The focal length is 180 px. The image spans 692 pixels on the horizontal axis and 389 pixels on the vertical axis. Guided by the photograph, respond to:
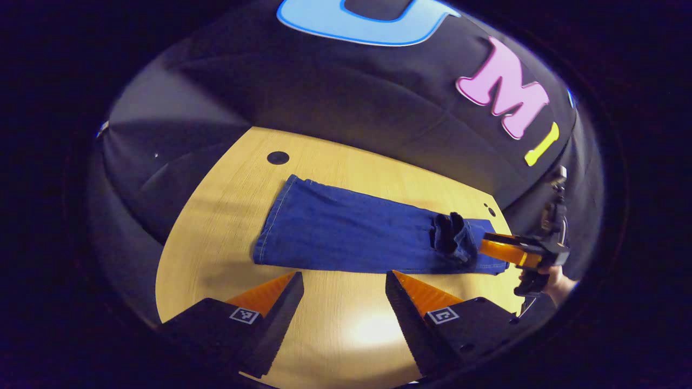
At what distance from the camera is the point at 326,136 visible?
0.423m

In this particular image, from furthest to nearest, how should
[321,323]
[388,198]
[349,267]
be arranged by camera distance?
[388,198], [349,267], [321,323]

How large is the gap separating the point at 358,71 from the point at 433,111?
0.195 metres

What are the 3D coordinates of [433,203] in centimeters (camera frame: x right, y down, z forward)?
(23.8, 2.0, 42.6)

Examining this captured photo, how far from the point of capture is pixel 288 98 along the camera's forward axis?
1.030 ft

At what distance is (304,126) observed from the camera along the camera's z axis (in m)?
0.394

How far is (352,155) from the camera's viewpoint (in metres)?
0.438

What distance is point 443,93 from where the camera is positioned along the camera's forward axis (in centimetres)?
26.5

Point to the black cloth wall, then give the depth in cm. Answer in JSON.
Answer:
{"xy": [335, 103], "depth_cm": 32.9}

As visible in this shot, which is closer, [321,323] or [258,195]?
[321,323]

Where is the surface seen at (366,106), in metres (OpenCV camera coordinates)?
(0.046, -0.226, 0.329)

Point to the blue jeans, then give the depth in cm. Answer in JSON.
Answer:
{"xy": [346, 233], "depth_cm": 29.1}

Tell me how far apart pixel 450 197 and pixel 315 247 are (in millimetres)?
441

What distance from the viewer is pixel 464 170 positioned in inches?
18.87

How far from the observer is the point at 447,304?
73mm

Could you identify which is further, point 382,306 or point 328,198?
point 328,198

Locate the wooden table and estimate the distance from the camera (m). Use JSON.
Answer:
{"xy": [227, 184], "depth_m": 0.284}

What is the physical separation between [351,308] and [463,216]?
17.26 inches

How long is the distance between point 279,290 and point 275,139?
0.406 metres

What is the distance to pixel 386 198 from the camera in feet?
1.249
